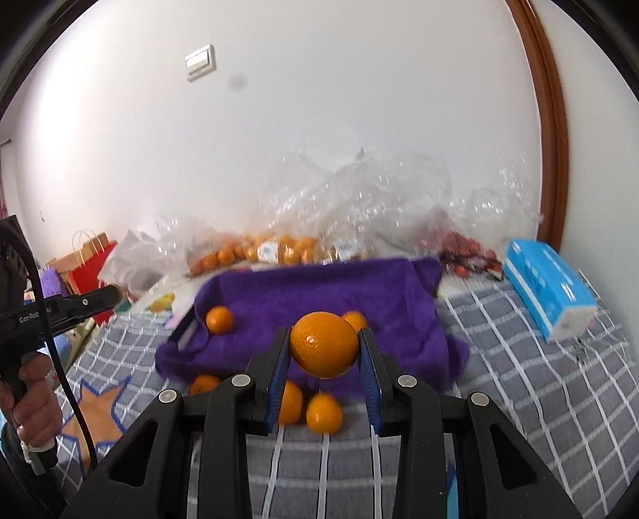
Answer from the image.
[INFO] depth reading for the spot at x=393, y=187: 29.7 centimetres
[INFO] the spot at x=364, y=432 observed depth: 18.0 centimetres
[INFO] the spot at x=415, y=318 depth: 26.6 centimetres
